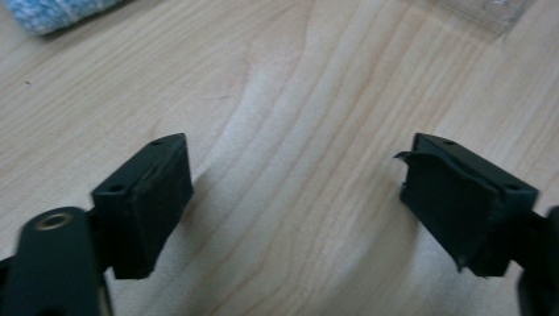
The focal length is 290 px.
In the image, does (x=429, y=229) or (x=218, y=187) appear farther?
(x=218, y=187)

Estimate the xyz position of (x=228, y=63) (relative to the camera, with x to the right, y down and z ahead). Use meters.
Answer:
(-0.023, -0.042, 0.127)

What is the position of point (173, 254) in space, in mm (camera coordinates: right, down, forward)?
(-35, 32, 93)

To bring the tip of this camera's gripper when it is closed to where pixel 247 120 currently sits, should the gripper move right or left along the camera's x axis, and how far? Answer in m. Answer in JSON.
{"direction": "left", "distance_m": 0.023}

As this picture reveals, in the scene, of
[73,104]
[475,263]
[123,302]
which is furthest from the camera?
[73,104]

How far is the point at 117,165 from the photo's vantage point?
101 mm

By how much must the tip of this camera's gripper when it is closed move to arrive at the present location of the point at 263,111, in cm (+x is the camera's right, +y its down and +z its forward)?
(-1.7, -2.1, 0.5)

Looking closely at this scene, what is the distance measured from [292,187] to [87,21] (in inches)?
5.03

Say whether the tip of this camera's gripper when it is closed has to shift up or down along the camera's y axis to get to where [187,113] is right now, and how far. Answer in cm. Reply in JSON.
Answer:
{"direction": "up", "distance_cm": 2.0}

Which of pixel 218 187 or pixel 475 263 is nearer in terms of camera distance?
pixel 475 263

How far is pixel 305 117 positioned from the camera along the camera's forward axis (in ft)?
0.379

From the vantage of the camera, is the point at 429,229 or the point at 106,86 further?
the point at 106,86

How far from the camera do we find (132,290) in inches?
3.51

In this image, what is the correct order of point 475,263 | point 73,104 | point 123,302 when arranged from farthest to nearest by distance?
point 73,104 → point 123,302 → point 475,263

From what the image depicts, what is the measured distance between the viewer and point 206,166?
10.6 centimetres

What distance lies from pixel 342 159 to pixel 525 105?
0.083 meters

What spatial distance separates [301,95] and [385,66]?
4.2cm

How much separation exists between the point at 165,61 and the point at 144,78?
0.040 ft

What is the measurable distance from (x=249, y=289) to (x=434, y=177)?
0.210 ft

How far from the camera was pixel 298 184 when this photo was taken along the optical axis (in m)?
0.104

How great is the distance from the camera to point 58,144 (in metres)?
0.110

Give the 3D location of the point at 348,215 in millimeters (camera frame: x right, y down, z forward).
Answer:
(24, 20, 99)

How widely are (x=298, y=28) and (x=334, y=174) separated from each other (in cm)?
7.6

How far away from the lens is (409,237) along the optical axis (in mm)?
96

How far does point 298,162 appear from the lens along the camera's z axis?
107mm

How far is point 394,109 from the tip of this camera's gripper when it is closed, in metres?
0.044

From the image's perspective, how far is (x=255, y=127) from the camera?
0.373 ft
